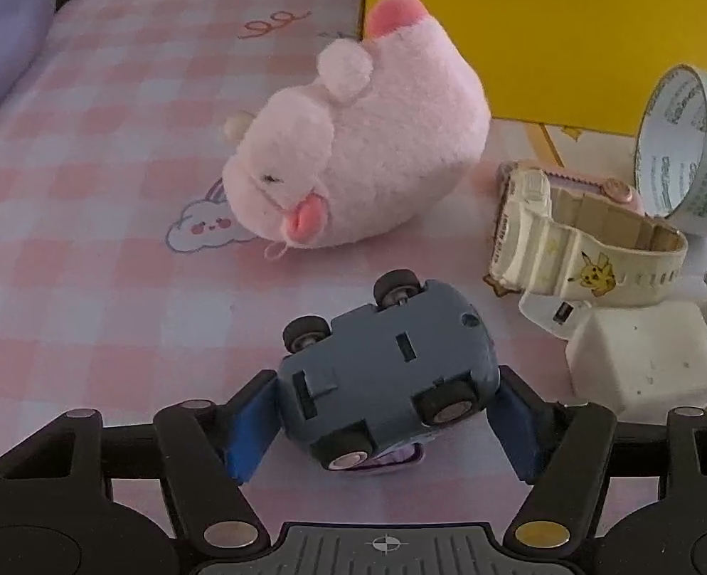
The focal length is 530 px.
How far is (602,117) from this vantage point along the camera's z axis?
274 mm

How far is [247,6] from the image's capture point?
0.361 meters

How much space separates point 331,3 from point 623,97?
0.762 feet

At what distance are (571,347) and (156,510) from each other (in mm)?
153

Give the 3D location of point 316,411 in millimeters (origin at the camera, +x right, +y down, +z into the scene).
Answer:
(-10, 31, 131)

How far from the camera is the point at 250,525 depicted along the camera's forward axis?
0.066m

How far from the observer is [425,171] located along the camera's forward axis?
18.5cm

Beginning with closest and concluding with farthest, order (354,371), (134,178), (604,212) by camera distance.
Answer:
(354,371)
(604,212)
(134,178)

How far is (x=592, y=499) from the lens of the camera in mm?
67

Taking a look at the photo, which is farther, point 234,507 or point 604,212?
point 604,212

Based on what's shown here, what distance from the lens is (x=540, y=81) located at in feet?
0.852

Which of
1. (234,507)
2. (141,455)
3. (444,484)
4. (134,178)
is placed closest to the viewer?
(234,507)

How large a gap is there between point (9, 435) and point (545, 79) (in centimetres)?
29.9

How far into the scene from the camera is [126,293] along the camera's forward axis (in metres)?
0.200

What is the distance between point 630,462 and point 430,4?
0.222 metres

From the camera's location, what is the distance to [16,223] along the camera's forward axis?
0.715 feet

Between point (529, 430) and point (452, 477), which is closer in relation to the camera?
point (529, 430)

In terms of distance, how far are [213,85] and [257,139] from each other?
0.468ft

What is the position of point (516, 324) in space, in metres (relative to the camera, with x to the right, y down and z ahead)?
(0.063, 0.015, 0.200)

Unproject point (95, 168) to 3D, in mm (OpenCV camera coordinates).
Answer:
(-132, -58, 243)

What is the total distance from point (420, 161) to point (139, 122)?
171 millimetres

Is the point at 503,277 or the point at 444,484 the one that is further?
the point at 503,277

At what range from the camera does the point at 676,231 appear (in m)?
0.189
